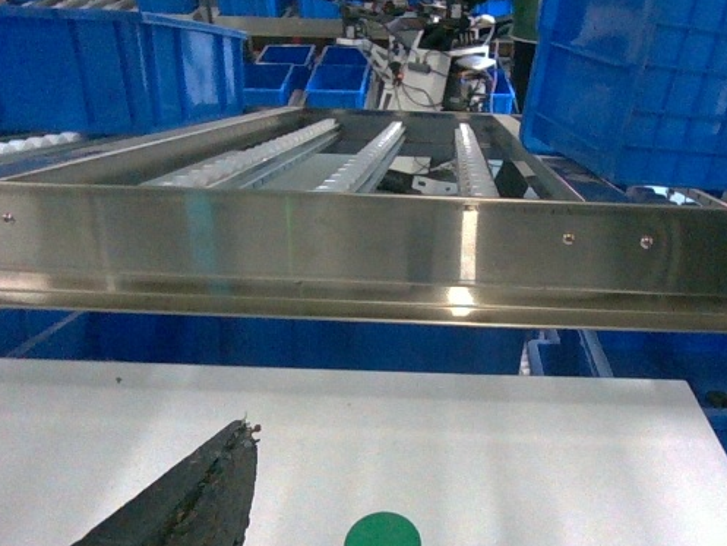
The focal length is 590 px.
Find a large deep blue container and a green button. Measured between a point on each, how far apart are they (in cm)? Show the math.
Large deep blue container: pixel (122, 72), depth: about 84.9 cm
Green button: pixel (382, 543), depth: about 28.7 cm
Offset in the image plane: about 63.7 cm
Depth offset = 84.9 - 28.7 = 56.2 cm
Distance = sqrt(offset in the image plane^2 + depth offset^2) = sqrt(63.7^2 + 56.2^2) = 84.9 cm
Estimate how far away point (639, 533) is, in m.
0.390
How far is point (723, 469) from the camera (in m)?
0.444
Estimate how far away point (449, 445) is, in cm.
45.2
